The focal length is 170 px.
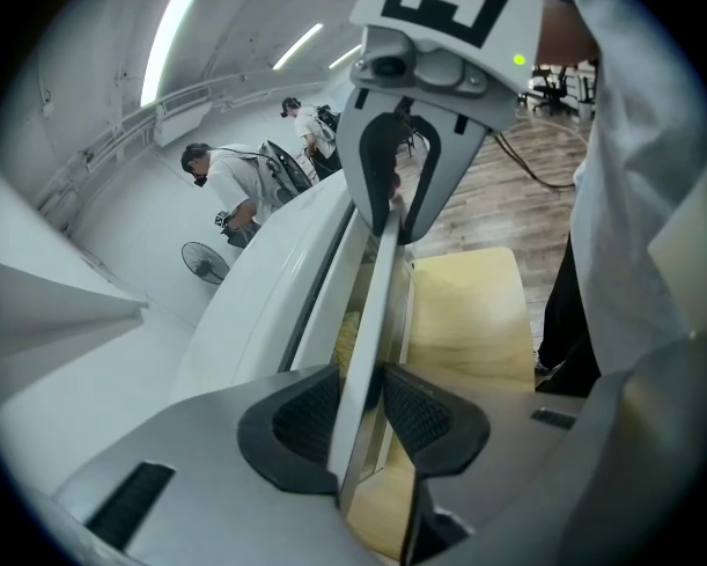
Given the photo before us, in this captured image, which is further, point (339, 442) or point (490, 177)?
point (490, 177)

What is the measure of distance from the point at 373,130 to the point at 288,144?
4.78 metres

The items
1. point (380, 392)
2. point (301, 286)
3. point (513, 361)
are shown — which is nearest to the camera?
point (380, 392)

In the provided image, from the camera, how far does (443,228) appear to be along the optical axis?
1.36 meters

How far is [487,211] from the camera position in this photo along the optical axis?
1.17 metres

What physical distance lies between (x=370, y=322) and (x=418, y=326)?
26.3 cm

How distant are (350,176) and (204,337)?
0.771ft

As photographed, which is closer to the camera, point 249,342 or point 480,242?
point 249,342

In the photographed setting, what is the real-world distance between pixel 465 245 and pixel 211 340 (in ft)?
4.74

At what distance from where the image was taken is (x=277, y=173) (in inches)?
31.48

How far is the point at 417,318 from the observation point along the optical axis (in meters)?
0.34

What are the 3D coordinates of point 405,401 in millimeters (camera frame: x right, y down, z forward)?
(26, 60, 77)

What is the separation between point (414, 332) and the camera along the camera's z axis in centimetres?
32.7

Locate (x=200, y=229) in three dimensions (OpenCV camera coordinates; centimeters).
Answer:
(-236.8, -81.8, 214.8)

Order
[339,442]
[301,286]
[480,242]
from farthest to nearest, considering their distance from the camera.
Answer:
[480,242], [301,286], [339,442]

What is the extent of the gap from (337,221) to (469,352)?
0.938 ft

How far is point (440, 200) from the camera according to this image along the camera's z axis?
107mm

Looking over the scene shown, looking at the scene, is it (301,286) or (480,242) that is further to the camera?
(480,242)

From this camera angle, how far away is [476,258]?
0.33m

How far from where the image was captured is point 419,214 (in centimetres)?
11.7

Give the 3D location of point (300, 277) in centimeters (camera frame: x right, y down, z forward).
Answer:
(-3.9, -0.4, 12.4)

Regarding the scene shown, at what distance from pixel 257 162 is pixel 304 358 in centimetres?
104.1

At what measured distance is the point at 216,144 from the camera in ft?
7.07
